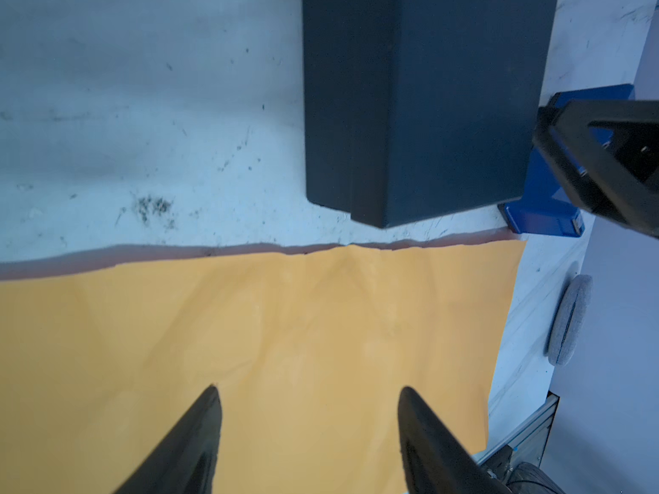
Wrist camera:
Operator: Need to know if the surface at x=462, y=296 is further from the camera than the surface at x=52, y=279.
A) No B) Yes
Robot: B
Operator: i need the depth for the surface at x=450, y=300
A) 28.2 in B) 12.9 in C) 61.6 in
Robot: B
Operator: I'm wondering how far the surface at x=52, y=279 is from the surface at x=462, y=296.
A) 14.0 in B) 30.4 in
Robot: A
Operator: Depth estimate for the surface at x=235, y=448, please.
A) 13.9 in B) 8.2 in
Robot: B
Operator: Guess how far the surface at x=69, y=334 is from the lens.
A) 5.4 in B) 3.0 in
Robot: A
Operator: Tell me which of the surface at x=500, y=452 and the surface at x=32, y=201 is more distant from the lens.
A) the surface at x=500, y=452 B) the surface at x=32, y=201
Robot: A
